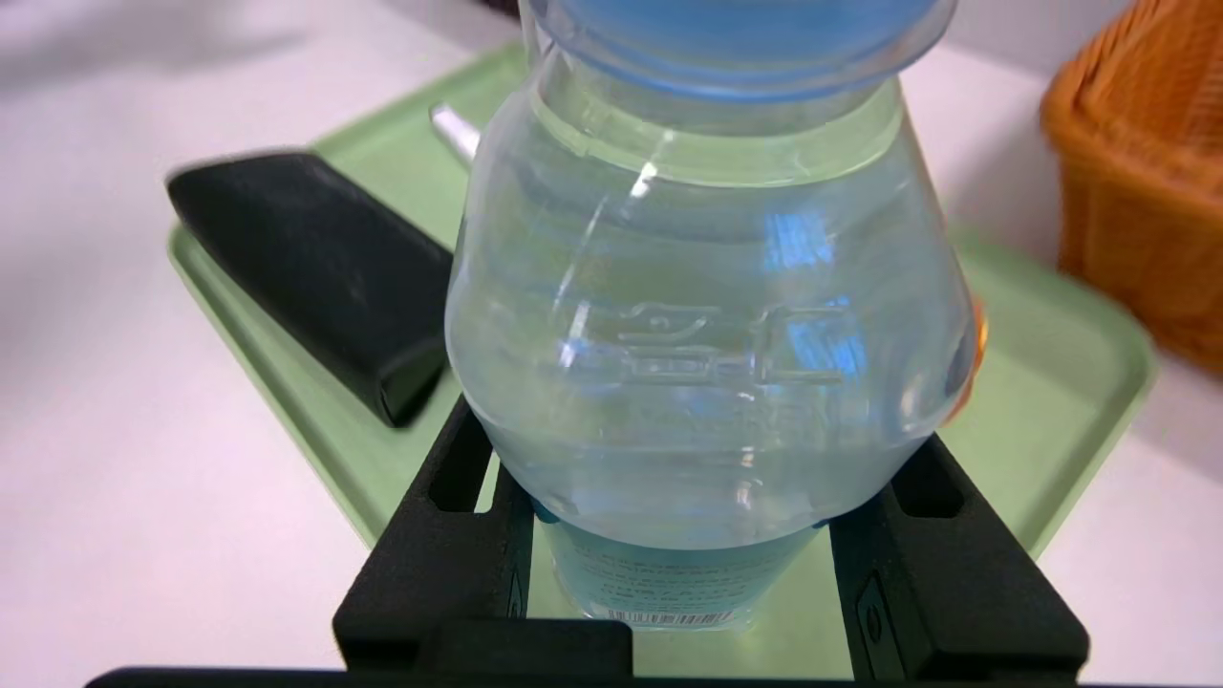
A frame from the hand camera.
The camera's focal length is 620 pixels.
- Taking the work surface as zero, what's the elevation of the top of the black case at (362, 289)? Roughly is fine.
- 42 millimetres
